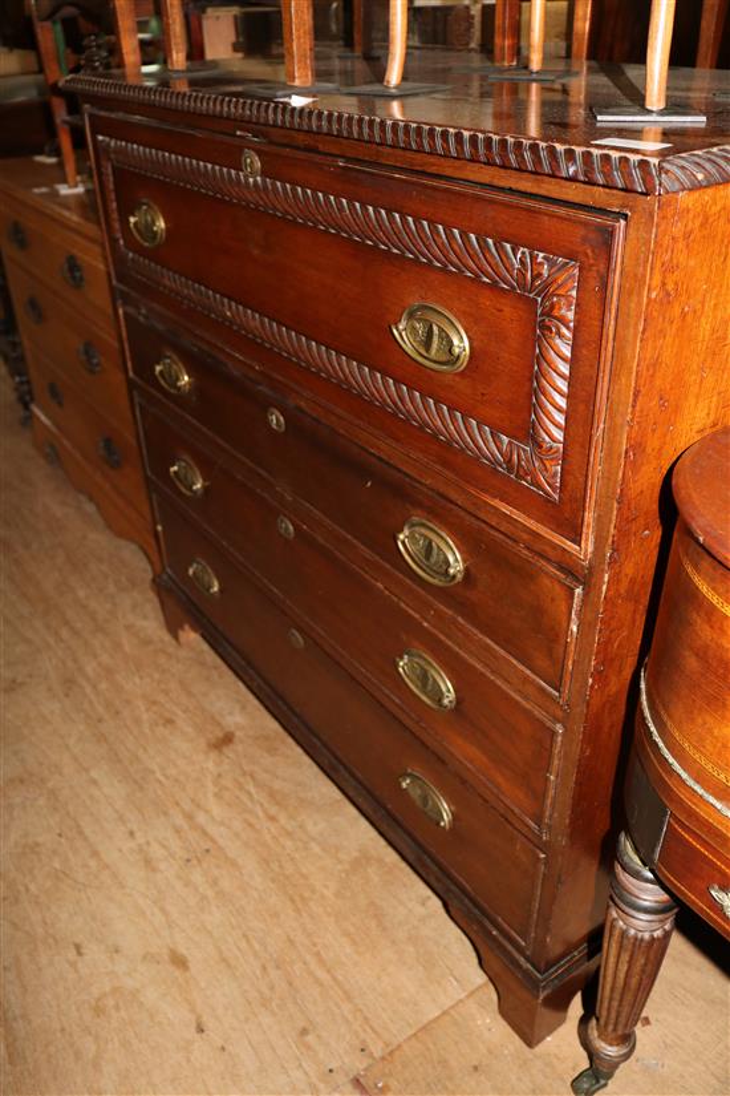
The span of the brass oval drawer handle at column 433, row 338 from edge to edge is 0.10 meters.
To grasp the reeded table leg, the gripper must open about 0.08 meters.
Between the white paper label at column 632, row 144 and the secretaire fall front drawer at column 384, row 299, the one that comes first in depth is the white paper label.
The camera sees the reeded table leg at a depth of 1.93 meters.
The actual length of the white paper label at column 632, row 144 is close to 0.08 meters.
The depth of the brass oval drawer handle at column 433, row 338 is 1.78 meters.
